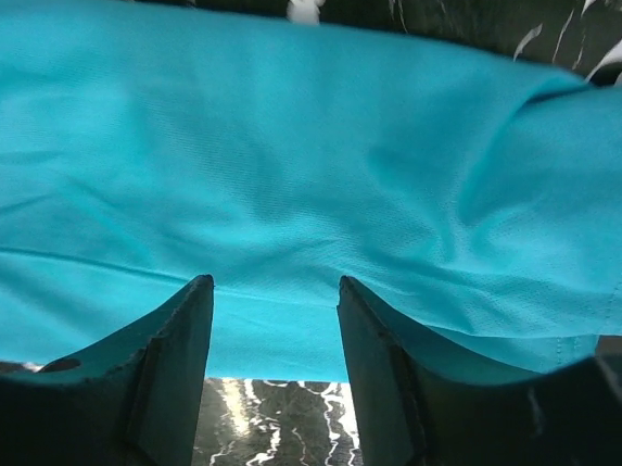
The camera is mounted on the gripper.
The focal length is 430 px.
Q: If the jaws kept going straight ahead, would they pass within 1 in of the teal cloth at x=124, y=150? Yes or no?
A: no
